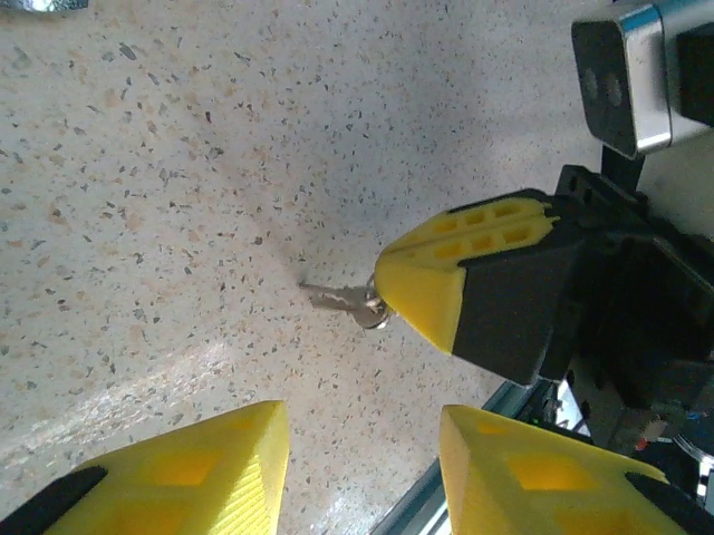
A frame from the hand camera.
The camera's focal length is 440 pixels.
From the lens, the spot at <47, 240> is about 11.7 cm away.
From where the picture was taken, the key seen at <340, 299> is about 18.5 cm away.
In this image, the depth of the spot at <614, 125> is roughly 13.6 cm.
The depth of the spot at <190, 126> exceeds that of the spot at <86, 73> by 2.4 cm.
